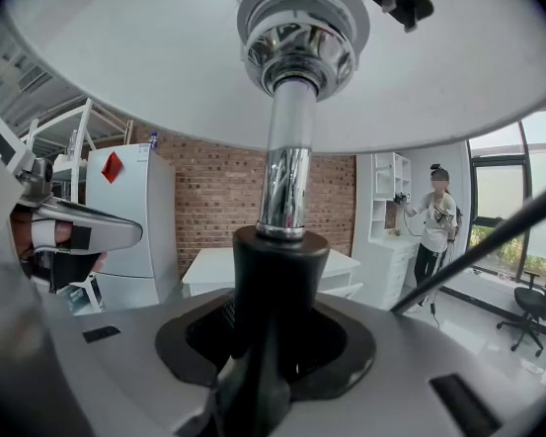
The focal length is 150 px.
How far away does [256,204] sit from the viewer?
1.510 meters

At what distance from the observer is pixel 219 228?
143.7 centimetres

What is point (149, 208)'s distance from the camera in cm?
76.2

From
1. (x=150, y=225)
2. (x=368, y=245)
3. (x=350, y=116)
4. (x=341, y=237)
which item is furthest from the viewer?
(x=341, y=237)

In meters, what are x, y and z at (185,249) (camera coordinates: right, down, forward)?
(-0.885, 0.321, 1.363)

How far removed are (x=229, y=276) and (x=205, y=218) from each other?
2.514ft

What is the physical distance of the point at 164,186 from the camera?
0.980 m

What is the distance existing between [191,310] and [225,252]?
1.241m

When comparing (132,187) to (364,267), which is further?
(364,267)

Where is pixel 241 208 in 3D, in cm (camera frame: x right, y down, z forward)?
(-31.7, -10.4, 147.3)

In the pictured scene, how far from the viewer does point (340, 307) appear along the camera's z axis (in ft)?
0.223

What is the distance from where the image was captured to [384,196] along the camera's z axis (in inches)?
55.92

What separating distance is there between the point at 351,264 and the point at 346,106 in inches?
46.19

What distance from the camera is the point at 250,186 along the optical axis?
4.833 ft

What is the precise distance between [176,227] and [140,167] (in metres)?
0.772

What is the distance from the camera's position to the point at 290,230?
0.058 m

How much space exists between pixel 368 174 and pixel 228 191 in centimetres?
158.9

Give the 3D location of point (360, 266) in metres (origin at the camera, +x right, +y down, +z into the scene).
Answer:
(1.082, 0.594, 1.664)

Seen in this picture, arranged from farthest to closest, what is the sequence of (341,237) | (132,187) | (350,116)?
(341,237) > (132,187) > (350,116)

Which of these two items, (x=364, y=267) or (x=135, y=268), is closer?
(x=135, y=268)

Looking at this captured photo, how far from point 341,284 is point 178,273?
1.496 metres

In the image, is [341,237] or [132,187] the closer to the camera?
[132,187]

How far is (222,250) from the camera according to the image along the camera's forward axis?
126.5 centimetres
